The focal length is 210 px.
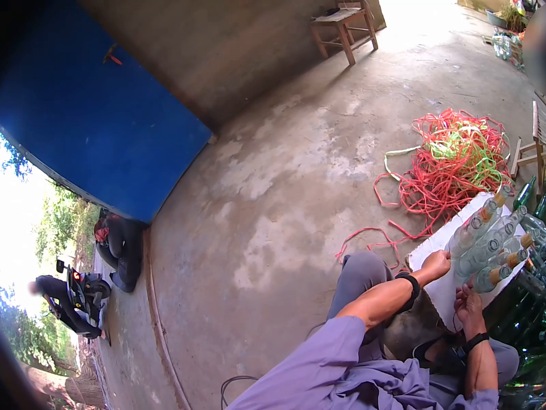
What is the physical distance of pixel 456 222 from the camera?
512 mm

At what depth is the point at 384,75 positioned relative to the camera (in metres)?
1.220

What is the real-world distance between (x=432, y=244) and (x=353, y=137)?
0.803 meters

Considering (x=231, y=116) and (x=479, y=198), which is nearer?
(x=479, y=198)

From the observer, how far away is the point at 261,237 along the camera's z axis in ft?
3.782

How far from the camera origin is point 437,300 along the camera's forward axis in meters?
0.453

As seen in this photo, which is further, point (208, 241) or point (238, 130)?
point (238, 130)

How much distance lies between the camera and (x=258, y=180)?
1.361 meters

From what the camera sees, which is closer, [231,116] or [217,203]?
[217,203]

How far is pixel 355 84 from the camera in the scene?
131.9 centimetres

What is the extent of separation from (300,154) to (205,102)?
118.5 centimetres

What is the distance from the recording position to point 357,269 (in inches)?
16.01

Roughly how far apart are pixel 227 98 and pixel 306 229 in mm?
1516

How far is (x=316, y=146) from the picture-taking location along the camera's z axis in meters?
1.244

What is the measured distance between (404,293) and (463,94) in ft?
4.695

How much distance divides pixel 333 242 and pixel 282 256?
272 mm

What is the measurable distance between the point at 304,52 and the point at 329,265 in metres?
1.850

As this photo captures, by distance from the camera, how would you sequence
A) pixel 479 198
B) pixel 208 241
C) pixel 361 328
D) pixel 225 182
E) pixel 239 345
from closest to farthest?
pixel 361 328 → pixel 479 198 → pixel 239 345 → pixel 208 241 → pixel 225 182

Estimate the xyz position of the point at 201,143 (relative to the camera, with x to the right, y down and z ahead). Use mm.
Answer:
(-670, -560, 1814)

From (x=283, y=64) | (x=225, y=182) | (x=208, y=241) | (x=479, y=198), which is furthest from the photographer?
(x=283, y=64)

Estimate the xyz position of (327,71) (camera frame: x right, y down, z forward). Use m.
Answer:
(0.446, -1.176, 1.532)

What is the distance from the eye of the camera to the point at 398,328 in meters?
0.634

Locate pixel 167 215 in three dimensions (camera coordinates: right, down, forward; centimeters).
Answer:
(-99.5, 9.4, 179.3)
